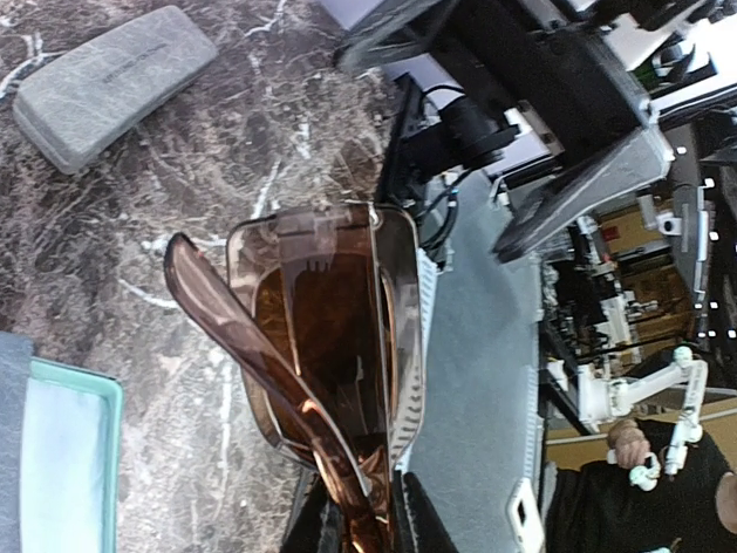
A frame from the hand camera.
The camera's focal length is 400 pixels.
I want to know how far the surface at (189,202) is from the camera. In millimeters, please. 268 millimeters.
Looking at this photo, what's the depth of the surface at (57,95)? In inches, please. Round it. 7 inches.
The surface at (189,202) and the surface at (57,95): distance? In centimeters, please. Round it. 12 centimeters.
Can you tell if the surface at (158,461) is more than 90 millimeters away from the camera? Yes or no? Yes.
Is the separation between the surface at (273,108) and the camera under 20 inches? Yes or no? Yes.
